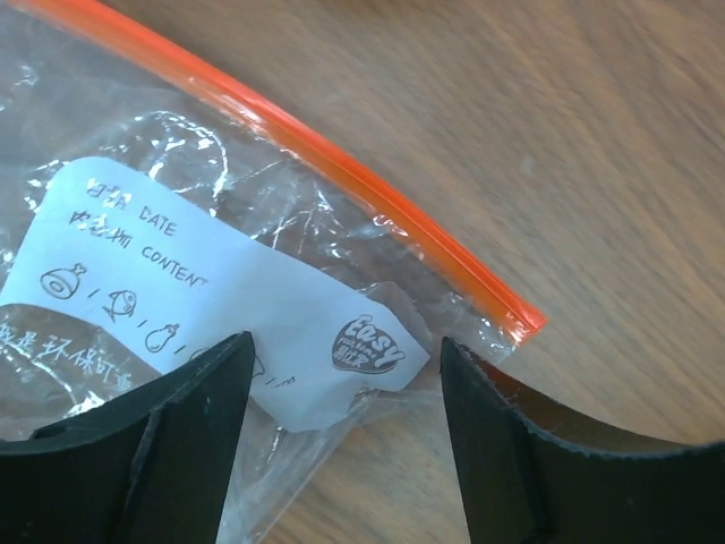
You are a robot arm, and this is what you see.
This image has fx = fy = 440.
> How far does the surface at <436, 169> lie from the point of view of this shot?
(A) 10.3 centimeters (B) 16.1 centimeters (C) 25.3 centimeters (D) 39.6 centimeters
B
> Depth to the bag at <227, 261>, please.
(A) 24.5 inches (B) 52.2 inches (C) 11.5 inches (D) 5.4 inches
D
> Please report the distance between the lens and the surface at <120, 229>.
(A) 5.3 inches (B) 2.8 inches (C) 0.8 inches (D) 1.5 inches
A
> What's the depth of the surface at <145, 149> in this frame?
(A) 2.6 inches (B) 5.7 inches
B
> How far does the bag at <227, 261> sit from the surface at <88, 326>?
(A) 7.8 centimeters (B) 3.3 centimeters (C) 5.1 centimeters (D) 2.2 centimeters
C
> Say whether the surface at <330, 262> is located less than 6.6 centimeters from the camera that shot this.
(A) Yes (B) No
B
